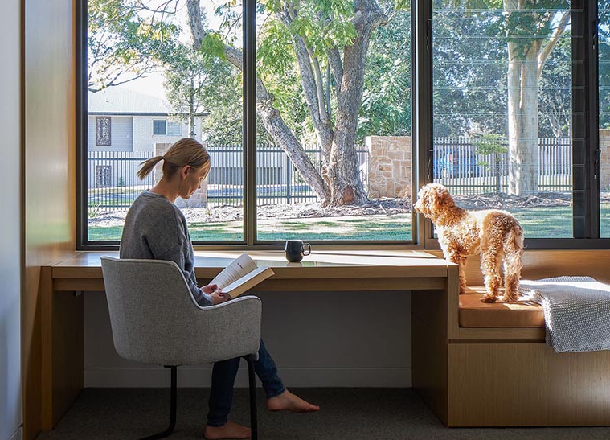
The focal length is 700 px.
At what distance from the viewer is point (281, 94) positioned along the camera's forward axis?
3706 millimetres

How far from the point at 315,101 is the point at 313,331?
4.00 ft

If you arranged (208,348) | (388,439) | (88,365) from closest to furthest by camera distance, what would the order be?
(208,348)
(388,439)
(88,365)

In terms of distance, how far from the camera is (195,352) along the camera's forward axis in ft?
7.91

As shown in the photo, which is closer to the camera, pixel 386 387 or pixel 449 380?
pixel 449 380

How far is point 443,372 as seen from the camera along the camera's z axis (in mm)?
3024

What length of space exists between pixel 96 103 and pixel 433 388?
7.33 ft

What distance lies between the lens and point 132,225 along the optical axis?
2538 mm

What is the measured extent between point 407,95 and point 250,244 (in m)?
1.16

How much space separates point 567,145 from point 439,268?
124cm

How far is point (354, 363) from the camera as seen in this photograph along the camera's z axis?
3.65m

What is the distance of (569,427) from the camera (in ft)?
9.82

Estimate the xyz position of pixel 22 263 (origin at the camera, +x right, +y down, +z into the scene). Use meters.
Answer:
(-1.10, 0.17, 2.71)

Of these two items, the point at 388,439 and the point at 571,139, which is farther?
the point at 571,139

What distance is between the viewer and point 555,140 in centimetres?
370

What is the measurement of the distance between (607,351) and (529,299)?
0.38 metres

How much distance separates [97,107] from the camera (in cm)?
366

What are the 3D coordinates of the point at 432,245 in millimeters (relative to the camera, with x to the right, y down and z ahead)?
(677, 136, 3696)

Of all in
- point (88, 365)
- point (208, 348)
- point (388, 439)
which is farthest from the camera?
point (88, 365)

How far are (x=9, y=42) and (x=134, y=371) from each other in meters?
1.78

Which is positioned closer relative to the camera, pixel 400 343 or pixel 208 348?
pixel 208 348

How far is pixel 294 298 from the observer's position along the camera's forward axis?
11.9ft

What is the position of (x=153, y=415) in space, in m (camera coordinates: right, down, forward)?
(-0.70, 0.90, 3.20)
